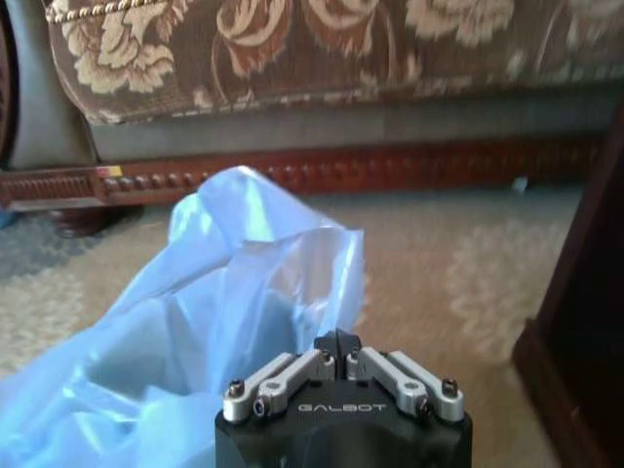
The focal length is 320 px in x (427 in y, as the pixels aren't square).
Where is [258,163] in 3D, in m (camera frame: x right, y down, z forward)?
(-0.131, -0.135, 0.740)

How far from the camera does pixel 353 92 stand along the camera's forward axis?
592 millimetres

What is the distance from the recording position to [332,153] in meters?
0.728

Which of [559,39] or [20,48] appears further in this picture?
[20,48]

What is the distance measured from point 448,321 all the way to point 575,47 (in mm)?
427

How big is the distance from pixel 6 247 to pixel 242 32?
31.56 inches

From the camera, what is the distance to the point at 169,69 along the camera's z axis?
1.888 ft

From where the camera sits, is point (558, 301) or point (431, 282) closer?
point (558, 301)

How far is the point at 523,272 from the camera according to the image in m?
0.660

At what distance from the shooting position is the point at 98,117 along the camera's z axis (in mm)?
624

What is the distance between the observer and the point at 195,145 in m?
0.727

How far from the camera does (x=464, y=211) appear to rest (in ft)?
2.686

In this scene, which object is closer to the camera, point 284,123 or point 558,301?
point 558,301

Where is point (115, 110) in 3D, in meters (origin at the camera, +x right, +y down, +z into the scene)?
(-0.388, -0.189, 0.612)

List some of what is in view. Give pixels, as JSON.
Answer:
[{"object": "garbage bag", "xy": [195, 331]}]

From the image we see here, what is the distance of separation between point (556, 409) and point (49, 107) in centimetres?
101.1

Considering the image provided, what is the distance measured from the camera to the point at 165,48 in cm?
56.5

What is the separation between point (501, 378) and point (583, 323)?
14.1 centimetres
